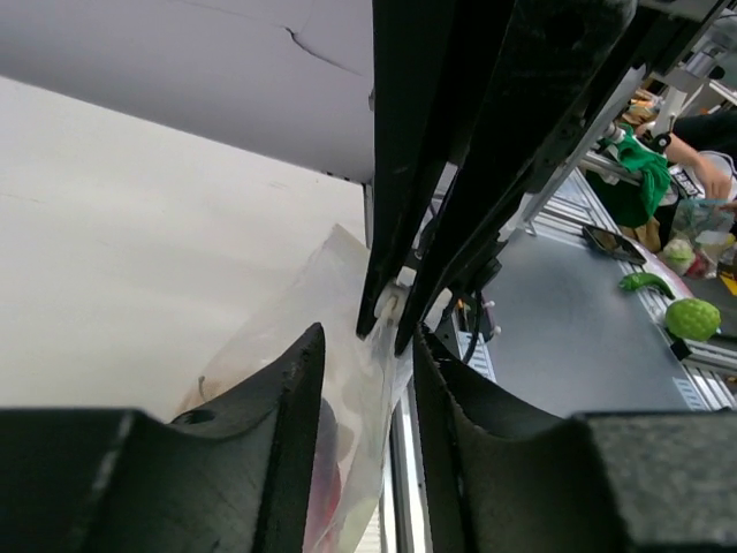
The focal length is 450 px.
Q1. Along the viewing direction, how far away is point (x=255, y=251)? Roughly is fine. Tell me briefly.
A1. Roughly 53 centimeters.

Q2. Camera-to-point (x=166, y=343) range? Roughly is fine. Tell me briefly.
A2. Looks like 41 centimeters.

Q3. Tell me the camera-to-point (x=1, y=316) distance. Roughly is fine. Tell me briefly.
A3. Estimated at 37 centimeters.

